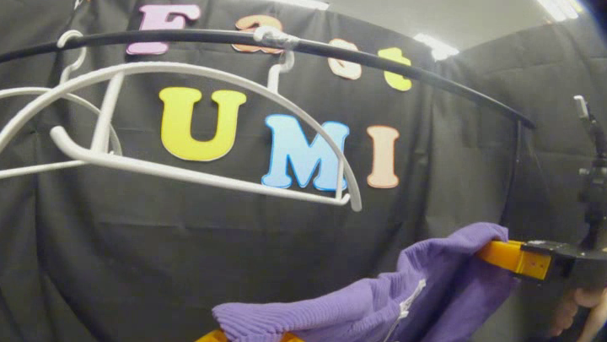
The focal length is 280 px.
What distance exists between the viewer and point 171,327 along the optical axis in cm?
80.3

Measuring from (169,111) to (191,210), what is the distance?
0.436 meters

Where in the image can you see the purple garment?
(416,295)

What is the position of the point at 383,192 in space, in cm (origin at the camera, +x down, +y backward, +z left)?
(9.0, -104.6, -32.3)

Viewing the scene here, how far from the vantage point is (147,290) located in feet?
2.536

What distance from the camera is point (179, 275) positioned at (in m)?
0.810

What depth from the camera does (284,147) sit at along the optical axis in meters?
0.977

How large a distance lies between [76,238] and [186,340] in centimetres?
65.2

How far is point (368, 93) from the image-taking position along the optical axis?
114.6cm

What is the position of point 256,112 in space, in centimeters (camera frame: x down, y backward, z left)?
(-25.7, -101.0, 17.3)

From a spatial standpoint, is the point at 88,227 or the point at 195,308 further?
the point at 195,308

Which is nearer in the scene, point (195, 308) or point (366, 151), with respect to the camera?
point (195, 308)

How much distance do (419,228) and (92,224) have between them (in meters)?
1.267

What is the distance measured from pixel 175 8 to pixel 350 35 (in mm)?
845

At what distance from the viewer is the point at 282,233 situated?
3.006 ft

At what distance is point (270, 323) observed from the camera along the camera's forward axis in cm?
10.8

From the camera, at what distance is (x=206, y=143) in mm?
937

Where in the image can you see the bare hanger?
[172, 131]

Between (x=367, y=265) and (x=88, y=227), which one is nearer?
(x=88, y=227)
